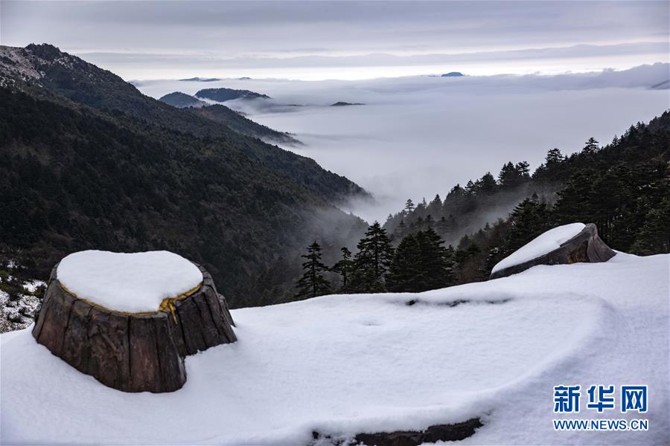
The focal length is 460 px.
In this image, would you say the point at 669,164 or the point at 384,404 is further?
the point at 669,164

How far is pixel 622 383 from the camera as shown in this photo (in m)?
9.13

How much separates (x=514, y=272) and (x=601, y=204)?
861 inches

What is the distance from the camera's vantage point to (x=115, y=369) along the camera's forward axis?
888cm

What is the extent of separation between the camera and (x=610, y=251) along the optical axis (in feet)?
58.3

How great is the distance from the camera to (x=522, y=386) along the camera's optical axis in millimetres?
9047

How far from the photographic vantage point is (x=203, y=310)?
10.4 meters

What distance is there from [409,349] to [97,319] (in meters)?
6.79

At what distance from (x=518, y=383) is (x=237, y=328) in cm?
661

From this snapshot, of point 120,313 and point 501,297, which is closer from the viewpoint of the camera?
point 120,313

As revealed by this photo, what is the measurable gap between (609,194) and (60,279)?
35697 millimetres

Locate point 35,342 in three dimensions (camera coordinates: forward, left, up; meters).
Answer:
(9.58, 6.23, -2.49)

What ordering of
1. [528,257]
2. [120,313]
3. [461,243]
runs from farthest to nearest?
1. [461,243]
2. [528,257]
3. [120,313]

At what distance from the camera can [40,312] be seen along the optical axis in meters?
9.73

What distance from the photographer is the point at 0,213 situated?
79.0 metres

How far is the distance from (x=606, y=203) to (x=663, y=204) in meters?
5.95

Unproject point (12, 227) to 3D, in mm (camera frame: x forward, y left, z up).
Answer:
(78312, 54881, -823)

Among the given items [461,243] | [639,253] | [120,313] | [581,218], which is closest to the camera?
[120,313]

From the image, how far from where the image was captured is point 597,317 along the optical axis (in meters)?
11.0

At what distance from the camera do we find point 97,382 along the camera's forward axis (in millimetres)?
8898

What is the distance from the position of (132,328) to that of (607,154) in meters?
83.4

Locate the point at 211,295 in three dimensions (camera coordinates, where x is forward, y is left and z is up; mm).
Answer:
(10586, 2849, -1669)
